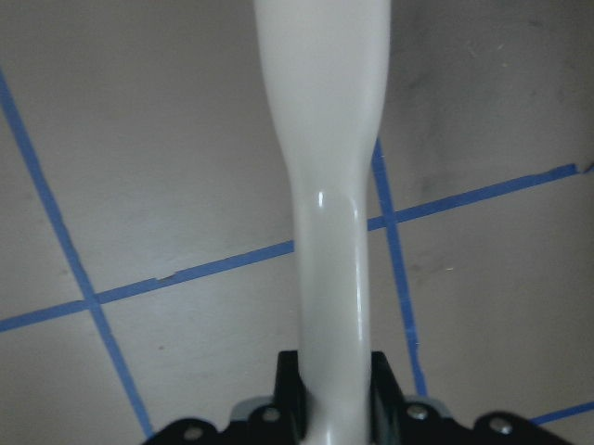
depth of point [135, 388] Roughly 37.0 centimeters from the viewpoint.
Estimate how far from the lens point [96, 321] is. Its depth is about 34.8 centimeters.
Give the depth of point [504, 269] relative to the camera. Roughly 36.2 centimeters.
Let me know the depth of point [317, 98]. I'd say 12.7 centimeters.
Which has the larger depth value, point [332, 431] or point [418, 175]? Point [418, 175] is farther.
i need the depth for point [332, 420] About 13.1 centimeters.
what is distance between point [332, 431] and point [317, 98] Roughly 10.1 centimeters.
